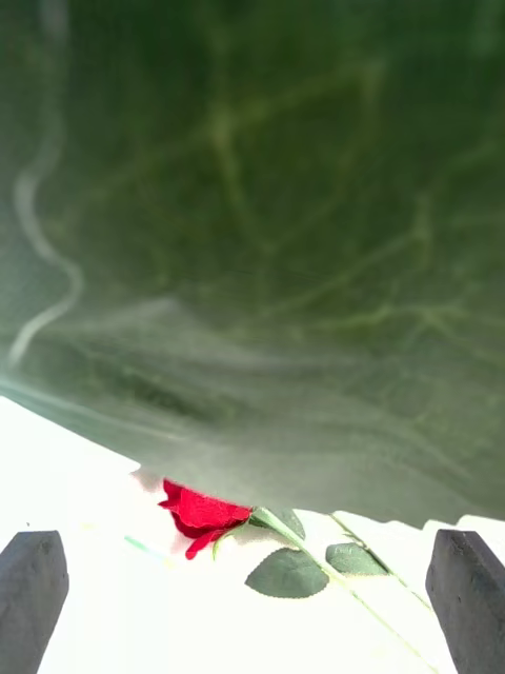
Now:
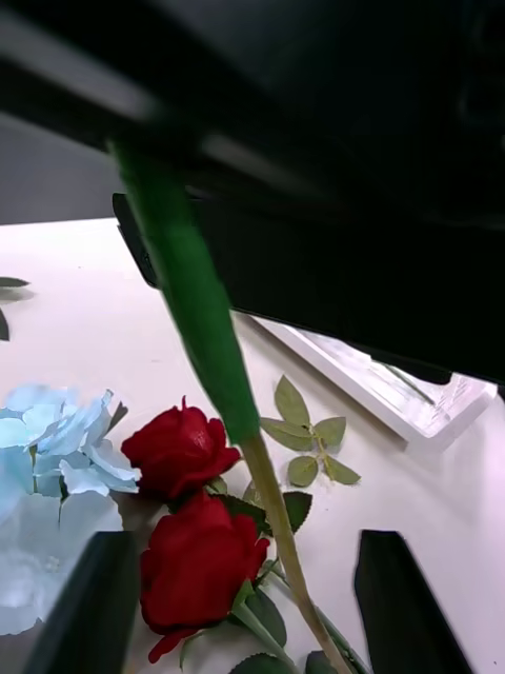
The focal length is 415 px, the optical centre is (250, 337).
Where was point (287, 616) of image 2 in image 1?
[306, 518]
